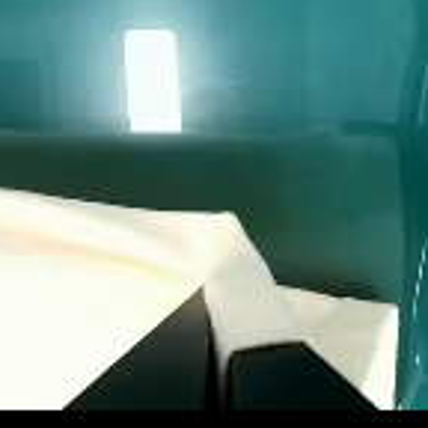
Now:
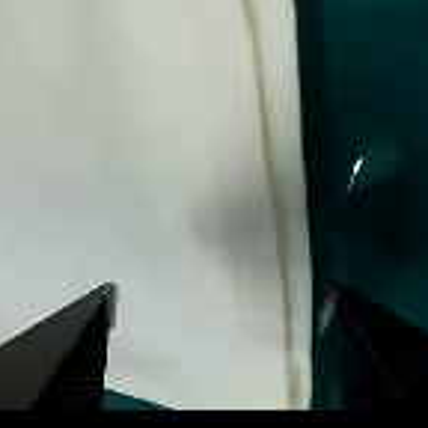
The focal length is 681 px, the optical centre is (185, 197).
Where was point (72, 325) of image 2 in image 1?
on the gripper
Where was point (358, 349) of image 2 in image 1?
on the gripper
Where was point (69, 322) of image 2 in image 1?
on the gripper
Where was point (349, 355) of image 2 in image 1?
on the gripper
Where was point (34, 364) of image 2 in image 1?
on the gripper
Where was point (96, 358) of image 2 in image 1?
on the gripper
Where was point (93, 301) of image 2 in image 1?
on the gripper
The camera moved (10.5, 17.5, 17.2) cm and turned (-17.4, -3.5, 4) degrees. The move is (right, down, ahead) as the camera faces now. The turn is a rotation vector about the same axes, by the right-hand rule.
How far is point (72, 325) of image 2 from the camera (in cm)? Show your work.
Same point in image 1: it moves with the camera, so can't triangulate
Depth ≈ 13.7 cm
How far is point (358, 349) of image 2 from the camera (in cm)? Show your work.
Same point in image 1: it moves with the camera, so can't triangulate
Depth ≈ 15.1 cm
